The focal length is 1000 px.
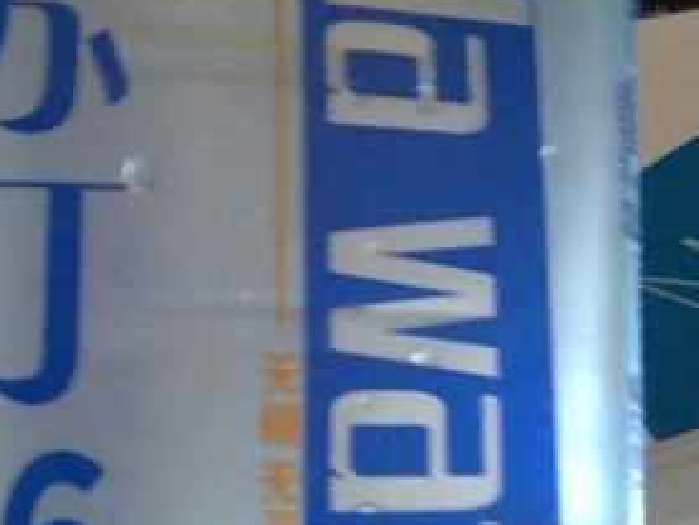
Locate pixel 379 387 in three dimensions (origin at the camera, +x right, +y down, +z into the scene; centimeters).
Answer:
(0.2, 0.8, 6.2)

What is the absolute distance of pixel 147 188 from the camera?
0.194ft

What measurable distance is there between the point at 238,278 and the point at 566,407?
2.2 cm

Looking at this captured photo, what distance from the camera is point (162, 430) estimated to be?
2.28 inches

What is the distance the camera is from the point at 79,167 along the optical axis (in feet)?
0.191

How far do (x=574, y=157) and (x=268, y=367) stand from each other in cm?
2.5

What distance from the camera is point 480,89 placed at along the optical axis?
0.217ft

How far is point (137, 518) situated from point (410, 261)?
0.075 feet

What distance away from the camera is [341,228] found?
62mm

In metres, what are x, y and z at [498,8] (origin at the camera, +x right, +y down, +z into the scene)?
(0.010, -0.017, 0.066)

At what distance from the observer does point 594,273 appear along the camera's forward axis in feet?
0.222

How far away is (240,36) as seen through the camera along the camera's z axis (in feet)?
0.203

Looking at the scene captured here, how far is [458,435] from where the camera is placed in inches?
2.47

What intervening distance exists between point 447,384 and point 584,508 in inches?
0.47

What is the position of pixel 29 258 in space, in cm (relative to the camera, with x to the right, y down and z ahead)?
(-1.9, 0.0, 5.7)

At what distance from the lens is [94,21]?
0.195 feet

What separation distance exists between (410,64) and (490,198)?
10 millimetres
